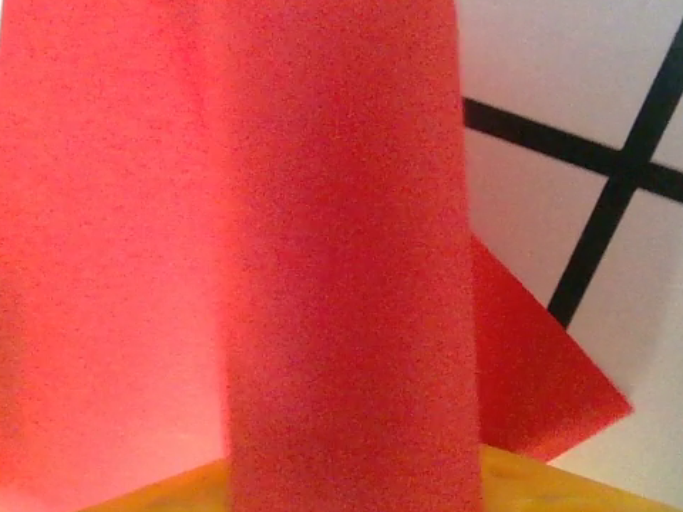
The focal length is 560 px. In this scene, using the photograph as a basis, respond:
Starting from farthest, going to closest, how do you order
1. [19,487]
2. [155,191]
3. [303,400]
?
1. [19,487]
2. [155,191]
3. [303,400]

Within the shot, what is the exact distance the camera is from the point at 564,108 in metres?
0.08

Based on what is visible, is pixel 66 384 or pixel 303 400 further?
pixel 66 384

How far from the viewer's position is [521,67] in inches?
3.06

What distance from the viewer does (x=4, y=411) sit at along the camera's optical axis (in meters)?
0.13

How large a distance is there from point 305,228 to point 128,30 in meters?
0.05

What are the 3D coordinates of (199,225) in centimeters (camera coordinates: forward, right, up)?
(10.1, -2.5, 0.5)

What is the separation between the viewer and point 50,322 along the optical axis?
0.12 m

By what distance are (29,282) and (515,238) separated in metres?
0.10

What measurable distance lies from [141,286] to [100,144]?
0.090 feet

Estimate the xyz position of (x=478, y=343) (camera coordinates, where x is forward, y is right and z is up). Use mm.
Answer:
(87, 22, -14)

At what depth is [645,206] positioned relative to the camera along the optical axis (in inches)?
2.99

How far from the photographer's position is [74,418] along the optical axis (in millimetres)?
123

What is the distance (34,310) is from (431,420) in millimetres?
91

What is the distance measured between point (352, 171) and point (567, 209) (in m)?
0.03

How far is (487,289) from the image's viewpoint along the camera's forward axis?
0.281 ft

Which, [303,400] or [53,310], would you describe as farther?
[53,310]

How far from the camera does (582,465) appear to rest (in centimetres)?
8.6

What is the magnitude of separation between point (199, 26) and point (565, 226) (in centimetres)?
6.5

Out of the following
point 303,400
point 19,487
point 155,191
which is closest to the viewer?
point 303,400

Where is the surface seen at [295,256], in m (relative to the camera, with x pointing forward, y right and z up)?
(0.075, -0.006, 0.000)

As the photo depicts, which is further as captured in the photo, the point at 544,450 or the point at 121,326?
the point at 121,326

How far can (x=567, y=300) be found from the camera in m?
0.08
